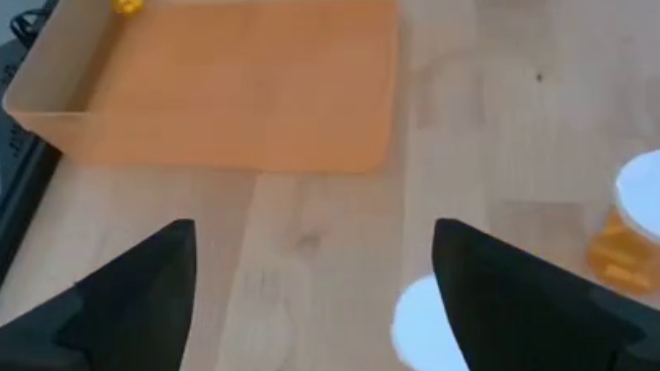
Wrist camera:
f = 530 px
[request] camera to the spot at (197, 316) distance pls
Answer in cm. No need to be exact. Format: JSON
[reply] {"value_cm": 30}
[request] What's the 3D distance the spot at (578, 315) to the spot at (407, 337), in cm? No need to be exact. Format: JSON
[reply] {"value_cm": 15}
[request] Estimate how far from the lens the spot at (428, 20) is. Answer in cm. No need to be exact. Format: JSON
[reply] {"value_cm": 39}
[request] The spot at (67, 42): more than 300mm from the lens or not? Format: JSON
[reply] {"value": true}
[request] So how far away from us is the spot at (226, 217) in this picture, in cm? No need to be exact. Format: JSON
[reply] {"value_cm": 33}
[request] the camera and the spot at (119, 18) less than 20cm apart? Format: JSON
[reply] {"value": false}
